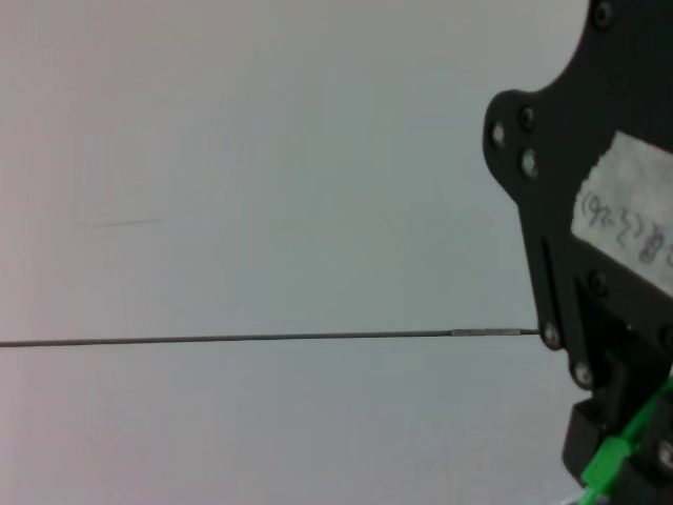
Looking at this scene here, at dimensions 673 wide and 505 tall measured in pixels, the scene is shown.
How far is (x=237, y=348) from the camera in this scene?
425 mm

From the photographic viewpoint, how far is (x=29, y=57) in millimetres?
454

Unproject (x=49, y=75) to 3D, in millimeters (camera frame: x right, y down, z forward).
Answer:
(-195, -126, 452)

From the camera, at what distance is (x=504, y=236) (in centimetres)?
41.1

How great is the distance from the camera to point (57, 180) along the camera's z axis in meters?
0.449

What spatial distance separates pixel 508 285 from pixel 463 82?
13.4 cm

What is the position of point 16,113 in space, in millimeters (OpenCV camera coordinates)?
(-220, -100, 454)

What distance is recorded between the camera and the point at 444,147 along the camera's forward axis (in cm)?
41.9

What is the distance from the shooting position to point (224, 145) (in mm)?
438

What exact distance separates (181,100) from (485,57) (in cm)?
20.4

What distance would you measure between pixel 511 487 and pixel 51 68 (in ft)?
1.356

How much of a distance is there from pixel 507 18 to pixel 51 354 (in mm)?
374

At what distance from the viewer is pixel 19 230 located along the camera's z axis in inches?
17.71

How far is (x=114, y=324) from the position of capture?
43.5 centimetres
